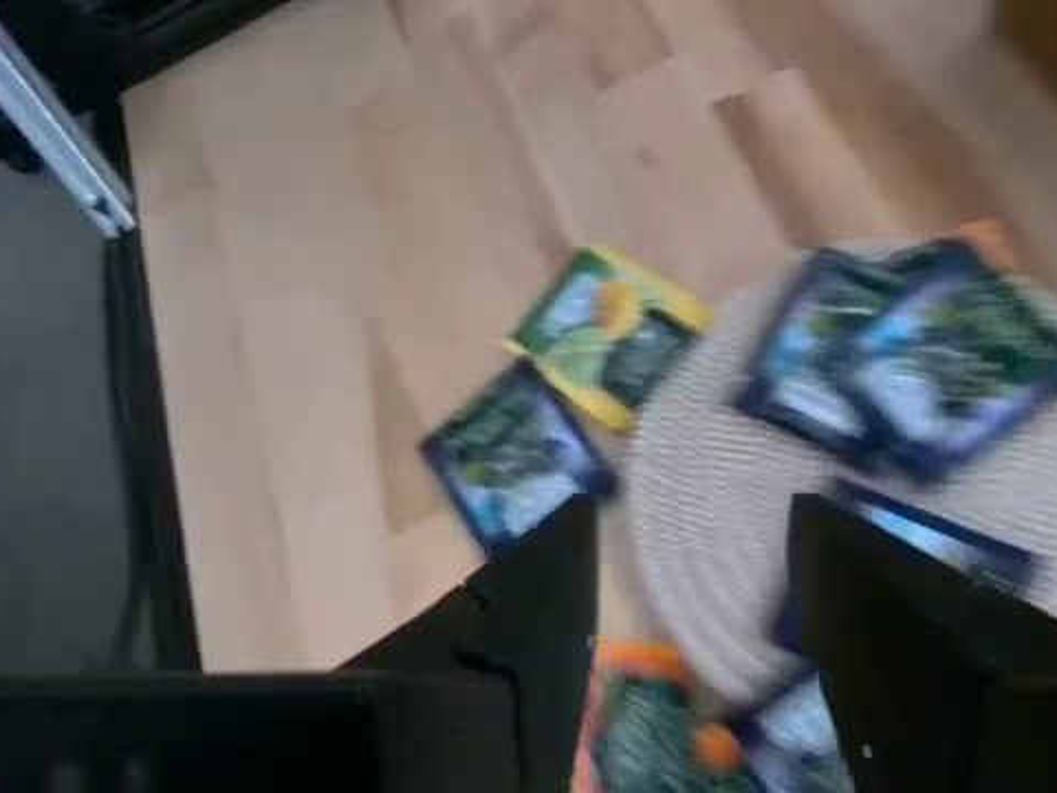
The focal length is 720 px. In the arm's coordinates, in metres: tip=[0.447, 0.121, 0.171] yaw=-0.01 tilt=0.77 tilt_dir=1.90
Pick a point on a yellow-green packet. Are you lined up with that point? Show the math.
Yellow-green packet: at (608, 331)
Going straight down, the gripper lands at: (810, 604)
Error right in the image ≈ -0.076 m
Error up in the image ≈ 0.116 m
Image right, in the arm's axes = (cos(yaw), sin(yaw)) = (cos(-0.01), sin(-0.01)) = (1.000, -0.010)
Image up, in the arm's axes = (-sin(yaw), cos(yaw)) = (0.010, 1.000)
Move = error right × image right + error up × image up = -0.076 × (1.000, -0.010) + 0.116 × (0.010, 1.000) = (-0.075, 0.117) m
Target = tip + move = (0.447, 0.121) + (-0.075, 0.117) = (0.372, 0.238) m
Length of the move = √((-0.075)² + 0.117²) = 0.139 m
Lined up (within 0.02 m)? 0.139 ≥ 0.02, so no
